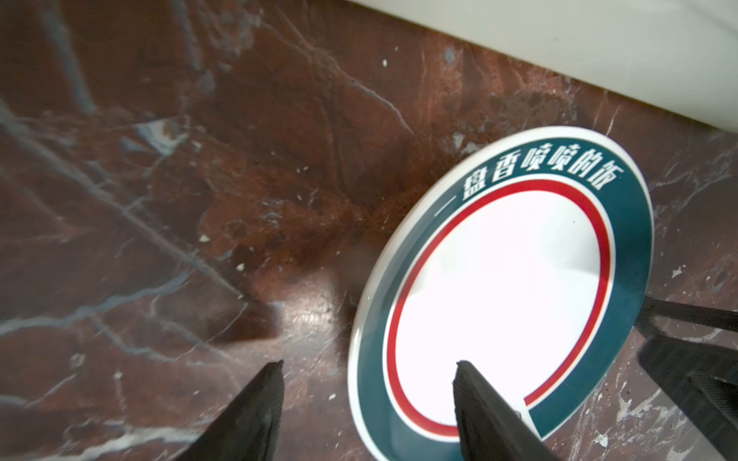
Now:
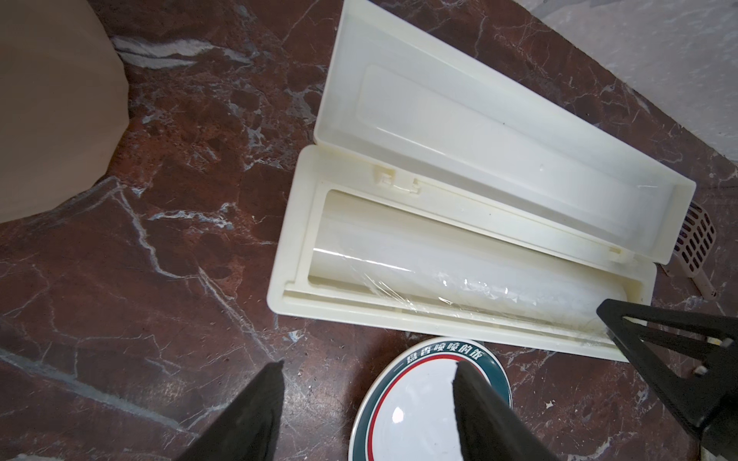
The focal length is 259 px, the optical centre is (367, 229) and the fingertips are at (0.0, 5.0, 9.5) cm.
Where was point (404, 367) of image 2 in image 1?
[456, 210]
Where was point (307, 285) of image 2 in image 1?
out of view
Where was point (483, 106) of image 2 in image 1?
out of view
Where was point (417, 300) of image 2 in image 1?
out of view
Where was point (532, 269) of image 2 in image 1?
out of view
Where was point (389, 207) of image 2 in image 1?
out of view
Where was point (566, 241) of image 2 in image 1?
out of view
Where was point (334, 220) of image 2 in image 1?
out of view
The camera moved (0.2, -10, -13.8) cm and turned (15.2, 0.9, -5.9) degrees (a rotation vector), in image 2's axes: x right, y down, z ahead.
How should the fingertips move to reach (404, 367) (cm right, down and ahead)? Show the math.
Same point in image 1: (456, 210)
Lens distortion: small, but non-square pixels can throw off triangulation
Estimated depth ≈ 24.6 cm
Right of the camera ≈ 3.6 cm
Down from the camera ≈ 12.3 cm
Offset = (right, down, depth) - fingertips = (3.6, 12.3, 24.6) - (0.0, 5.0, 9.5) = (3.6, 7.3, 15.1) cm
Is that point where the fingertips would close? no
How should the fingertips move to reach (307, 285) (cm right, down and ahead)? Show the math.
Same point in image 1: out of view, so can't triangulate
Estimated depth ≈ 14.4 cm
Right of the camera ≈ -3.4 cm
Down from the camera ≈ 2.9 cm
Offset = (right, down, depth) - fingertips = (-3.4, 2.9, 14.4) - (0.0, 5.0, 9.5) = (-3.4, -2.1, 4.9) cm
Is that point where the fingertips would close? no
